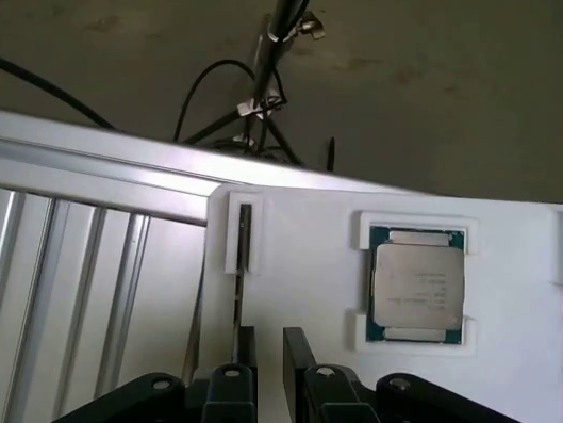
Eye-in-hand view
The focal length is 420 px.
estimated depth of the processor chip at pixel column 416, row 264 (millimetres) = 192
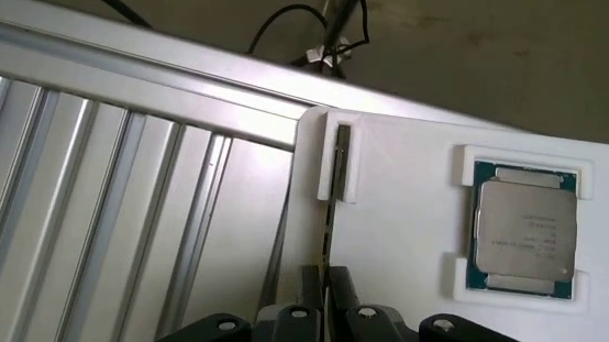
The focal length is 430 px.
estimated depth of the processor chip at pixel column 524, row 222 (millimetres) = 179
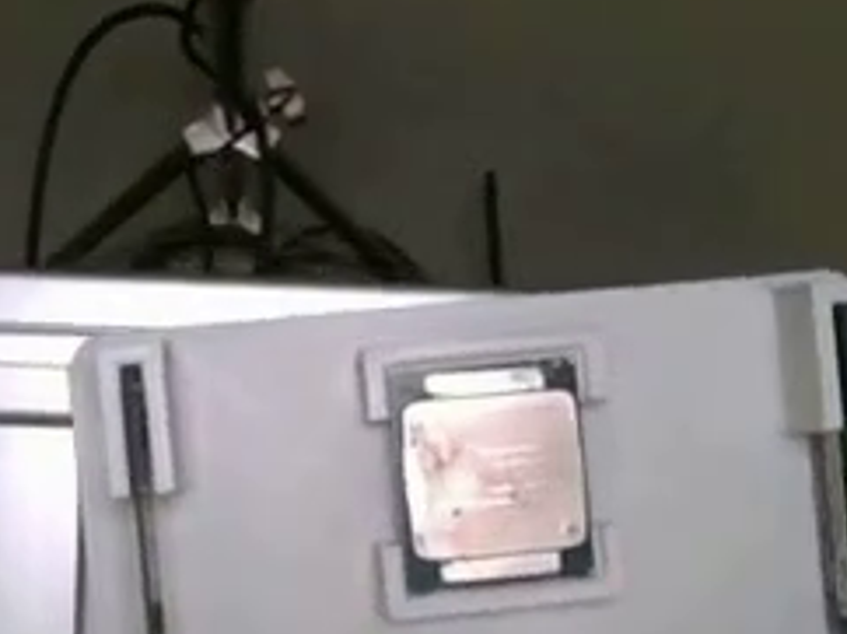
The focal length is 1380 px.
estimated depth of the processor chip (millimetres) = 325
